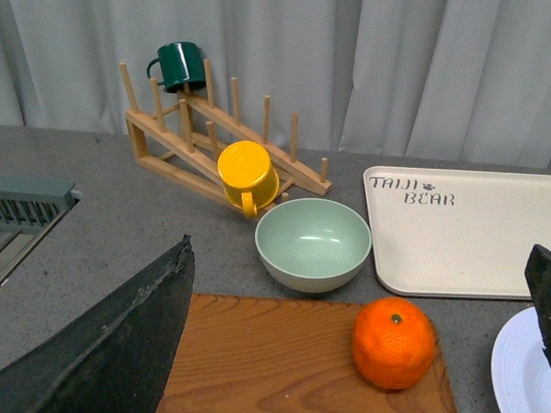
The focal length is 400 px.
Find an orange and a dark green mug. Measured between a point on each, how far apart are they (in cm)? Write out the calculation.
Orange: pixel (393, 342), depth ≈ 33.2 cm
Dark green mug: pixel (180, 65), depth ≈ 65.1 cm
Difference across the image ≈ 43.4 cm
Depth difference = 65.1 − 33.2 = 31.9 cm
Straight-line distance = √(difference across the image² + depth difference²) = √(43.4² + 31.9²) = 53.9 cm
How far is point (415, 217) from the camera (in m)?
0.595
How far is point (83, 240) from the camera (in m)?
0.515
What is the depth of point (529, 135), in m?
0.710
